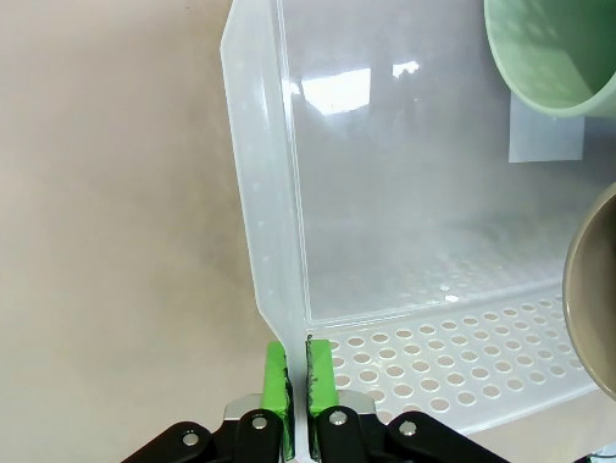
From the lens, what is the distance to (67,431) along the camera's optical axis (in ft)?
0.706

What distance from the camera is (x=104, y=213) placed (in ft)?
0.576

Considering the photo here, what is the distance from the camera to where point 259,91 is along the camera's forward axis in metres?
0.101

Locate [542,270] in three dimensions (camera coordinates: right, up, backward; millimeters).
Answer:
(129, -21, -219)

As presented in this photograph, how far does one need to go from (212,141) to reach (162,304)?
0.079m

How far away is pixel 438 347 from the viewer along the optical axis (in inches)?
7.37

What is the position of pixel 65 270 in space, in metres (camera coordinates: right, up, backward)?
(-0.111, -0.018, -0.182)

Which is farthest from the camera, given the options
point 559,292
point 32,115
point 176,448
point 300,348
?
point 559,292

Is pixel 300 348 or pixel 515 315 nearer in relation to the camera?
pixel 300 348

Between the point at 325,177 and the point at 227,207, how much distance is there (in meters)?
0.043

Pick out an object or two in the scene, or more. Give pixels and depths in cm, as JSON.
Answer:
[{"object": "bare floor", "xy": [138, 194], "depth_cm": 17.5}, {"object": "mint cup", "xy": [566, 25], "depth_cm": 16.0}]

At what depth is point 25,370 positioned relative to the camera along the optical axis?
0.647 ft

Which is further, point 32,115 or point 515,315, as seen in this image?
point 515,315

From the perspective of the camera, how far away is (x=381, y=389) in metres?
0.166

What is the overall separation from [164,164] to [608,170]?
0.227 meters

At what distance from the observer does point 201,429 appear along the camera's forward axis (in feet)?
0.314

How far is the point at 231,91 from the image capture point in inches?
3.89

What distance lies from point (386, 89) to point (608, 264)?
0.115 meters
